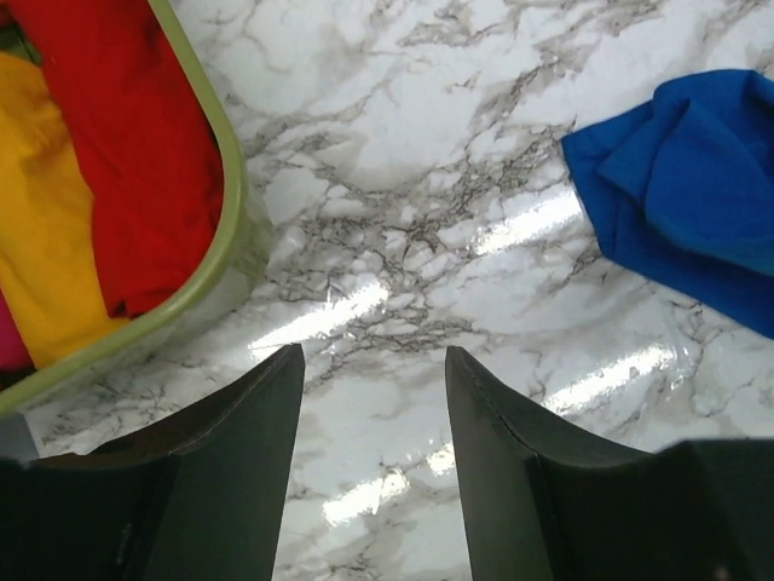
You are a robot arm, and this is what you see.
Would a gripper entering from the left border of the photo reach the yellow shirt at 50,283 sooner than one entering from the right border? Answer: Yes
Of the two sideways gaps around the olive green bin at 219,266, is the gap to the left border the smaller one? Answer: Yes
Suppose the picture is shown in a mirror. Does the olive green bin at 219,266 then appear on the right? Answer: Yes
